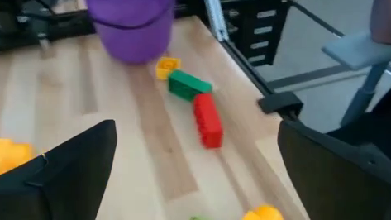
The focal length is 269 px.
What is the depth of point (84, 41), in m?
0.512
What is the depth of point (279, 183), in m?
0.287
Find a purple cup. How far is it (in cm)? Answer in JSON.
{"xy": [129, 5], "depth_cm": 34.6}
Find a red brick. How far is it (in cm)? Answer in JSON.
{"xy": [208, 119], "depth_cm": 31.7}
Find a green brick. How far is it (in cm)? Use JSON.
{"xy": [190, 84], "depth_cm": 36.4}
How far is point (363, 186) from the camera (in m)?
0.065
